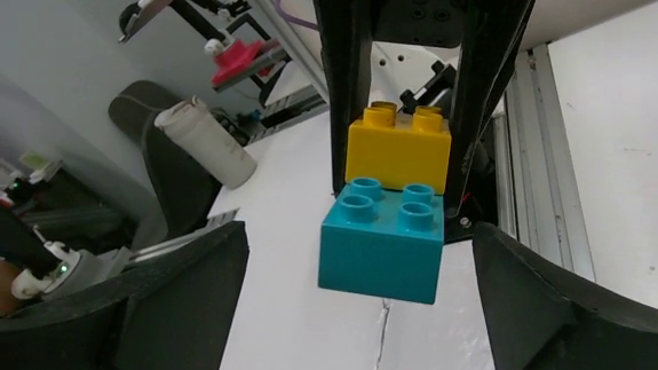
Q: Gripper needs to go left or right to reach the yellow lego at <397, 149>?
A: right
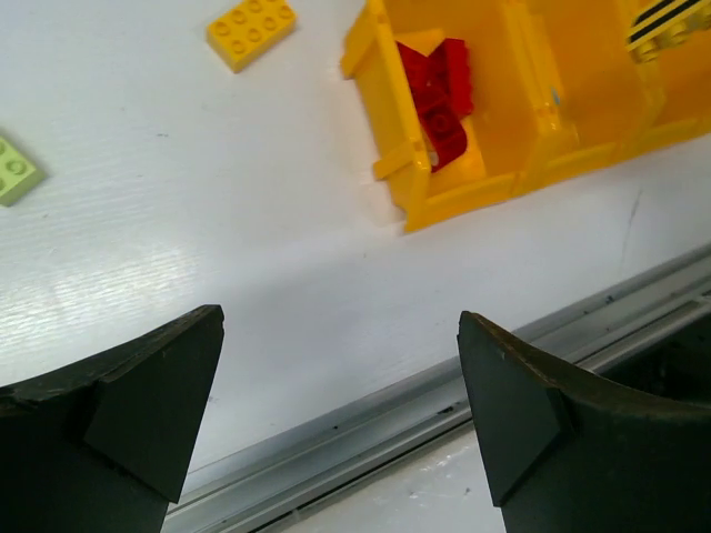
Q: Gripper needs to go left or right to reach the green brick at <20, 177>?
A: left
